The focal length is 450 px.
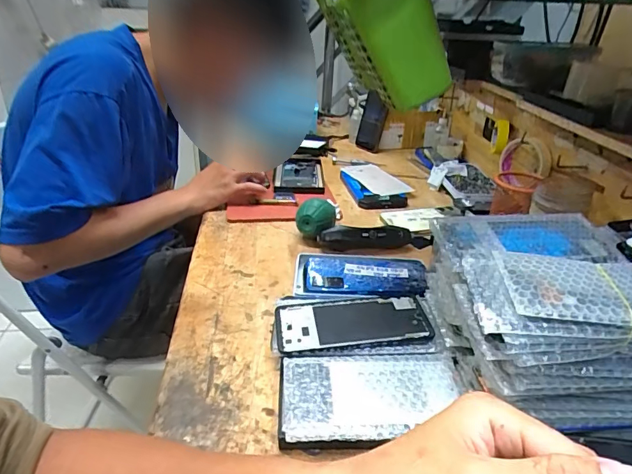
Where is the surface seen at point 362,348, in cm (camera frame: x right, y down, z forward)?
(4.7, 11.1, 44.5)

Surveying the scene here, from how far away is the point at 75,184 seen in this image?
0.58 metres

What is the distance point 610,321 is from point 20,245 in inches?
24.76

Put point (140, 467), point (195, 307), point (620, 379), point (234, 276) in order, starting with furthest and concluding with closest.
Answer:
point (234, 276) > point (195, 307) > point (620, 379) > point (140, 467)

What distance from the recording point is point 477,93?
89.0 cm

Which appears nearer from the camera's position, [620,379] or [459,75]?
[620,379]

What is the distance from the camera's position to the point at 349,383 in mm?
410

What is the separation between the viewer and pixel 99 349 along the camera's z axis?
0.80 m

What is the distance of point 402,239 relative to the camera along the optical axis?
65.9 cm

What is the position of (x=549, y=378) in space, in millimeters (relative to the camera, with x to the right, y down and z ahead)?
(178, 108, 340)

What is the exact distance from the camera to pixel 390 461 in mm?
196

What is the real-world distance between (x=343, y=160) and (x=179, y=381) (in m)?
0.68

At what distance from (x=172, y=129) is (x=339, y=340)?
1.845 feet

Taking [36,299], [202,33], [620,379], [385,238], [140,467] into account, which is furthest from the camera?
[202,33]

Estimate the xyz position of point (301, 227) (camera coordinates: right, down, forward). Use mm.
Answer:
(-22, -15, 658)

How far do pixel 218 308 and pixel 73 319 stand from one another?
0.35m

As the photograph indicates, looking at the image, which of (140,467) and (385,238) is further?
(385,238)

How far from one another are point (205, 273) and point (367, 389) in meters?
0.28

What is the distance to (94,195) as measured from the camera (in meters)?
0.60

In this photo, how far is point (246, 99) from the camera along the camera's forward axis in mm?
1000

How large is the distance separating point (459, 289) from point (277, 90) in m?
0.72

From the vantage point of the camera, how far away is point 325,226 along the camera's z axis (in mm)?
639

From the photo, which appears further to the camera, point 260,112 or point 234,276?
point 260,112
